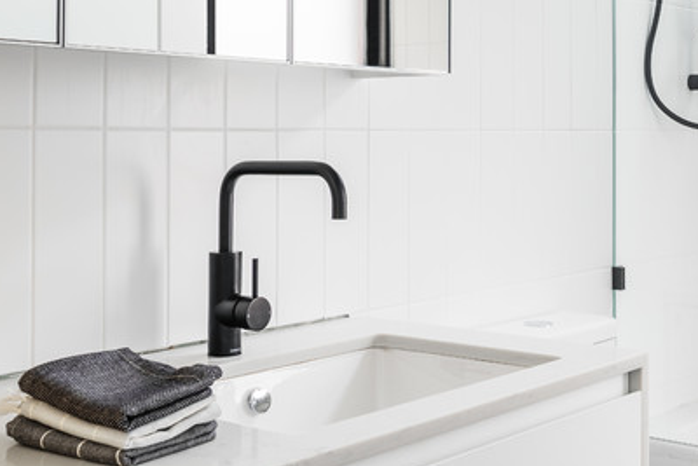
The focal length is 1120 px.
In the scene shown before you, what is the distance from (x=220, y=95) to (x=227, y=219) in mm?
195

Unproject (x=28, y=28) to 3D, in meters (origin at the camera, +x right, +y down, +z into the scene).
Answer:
(-0.35, -0.23, 1.33)

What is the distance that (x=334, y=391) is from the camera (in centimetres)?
160

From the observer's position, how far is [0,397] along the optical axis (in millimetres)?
1352

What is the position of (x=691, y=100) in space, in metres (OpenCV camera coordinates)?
(0.74, -0.28, 2.32)

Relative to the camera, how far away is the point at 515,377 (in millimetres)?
1329

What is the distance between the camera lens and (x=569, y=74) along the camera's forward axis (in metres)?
2.31

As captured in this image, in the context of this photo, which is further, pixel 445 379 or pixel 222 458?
pixel 445 379

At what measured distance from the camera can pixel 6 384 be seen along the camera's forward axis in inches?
55.7

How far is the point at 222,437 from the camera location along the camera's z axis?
112 centimetres

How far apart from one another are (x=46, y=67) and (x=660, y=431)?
1509mm

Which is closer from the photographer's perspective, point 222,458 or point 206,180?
point 222,458

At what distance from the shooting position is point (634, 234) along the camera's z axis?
2.43 metres

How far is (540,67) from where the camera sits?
2238mm

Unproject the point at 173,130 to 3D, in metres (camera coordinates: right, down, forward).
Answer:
(-0.23, -0.14, 1.58)

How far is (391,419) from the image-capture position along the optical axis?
45.5 inches

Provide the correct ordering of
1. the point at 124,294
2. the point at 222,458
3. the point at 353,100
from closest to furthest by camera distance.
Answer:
the point at 222,458
the point at 124,294
the point at 353,100

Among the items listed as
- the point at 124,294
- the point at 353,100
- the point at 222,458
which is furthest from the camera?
the point at 353,100

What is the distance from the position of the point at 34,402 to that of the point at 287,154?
0.71 metres

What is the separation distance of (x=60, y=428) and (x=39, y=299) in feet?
1.36

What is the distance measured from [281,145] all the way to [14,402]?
0.69m

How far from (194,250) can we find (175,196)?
0.08m
